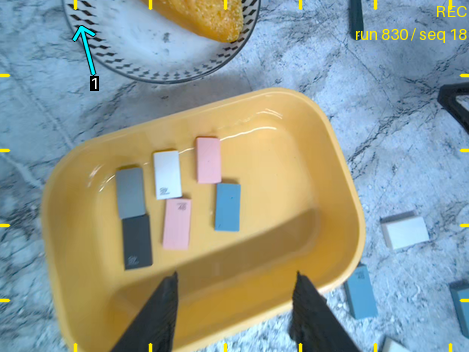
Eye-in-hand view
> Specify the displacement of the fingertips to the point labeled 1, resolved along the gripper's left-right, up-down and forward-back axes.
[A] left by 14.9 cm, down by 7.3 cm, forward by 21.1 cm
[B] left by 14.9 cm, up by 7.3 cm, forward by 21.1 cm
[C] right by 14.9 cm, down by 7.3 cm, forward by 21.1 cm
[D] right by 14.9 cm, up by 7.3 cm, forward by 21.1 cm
B
